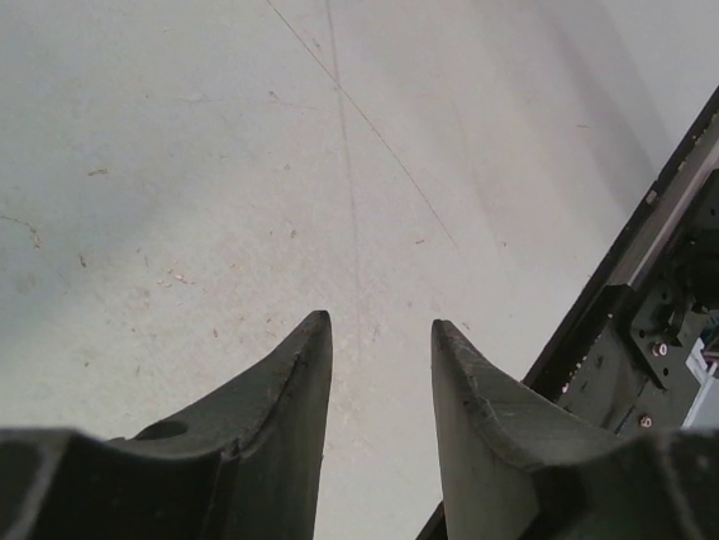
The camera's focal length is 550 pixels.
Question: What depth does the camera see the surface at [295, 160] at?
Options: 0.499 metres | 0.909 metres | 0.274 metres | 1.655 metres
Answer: 0.274 metres

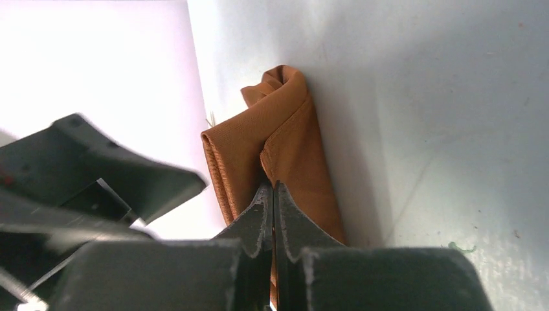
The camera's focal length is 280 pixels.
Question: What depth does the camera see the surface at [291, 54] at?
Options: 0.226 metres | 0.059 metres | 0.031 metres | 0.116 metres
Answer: 0.226 metres

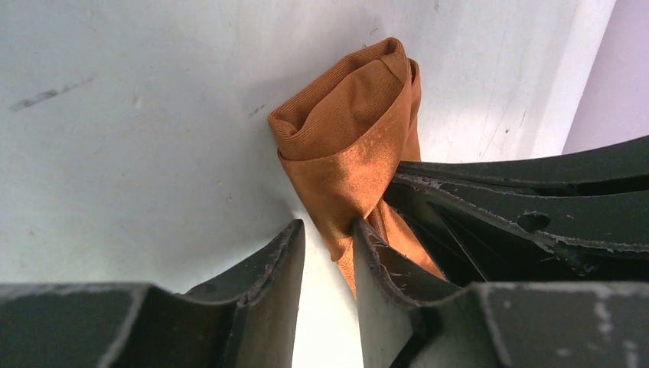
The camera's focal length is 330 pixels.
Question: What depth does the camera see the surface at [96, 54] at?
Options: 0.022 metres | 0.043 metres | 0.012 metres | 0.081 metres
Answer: 0.081 metres

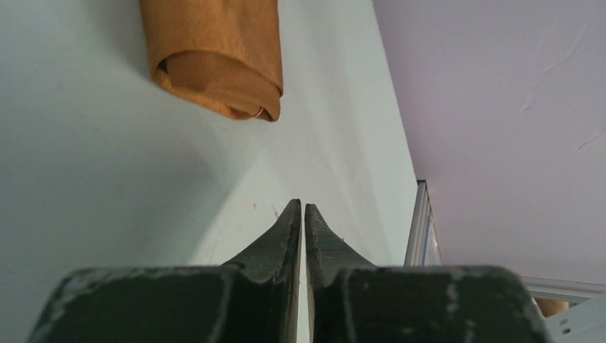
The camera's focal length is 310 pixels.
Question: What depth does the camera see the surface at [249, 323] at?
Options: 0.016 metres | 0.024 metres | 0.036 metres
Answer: 0.036 metres

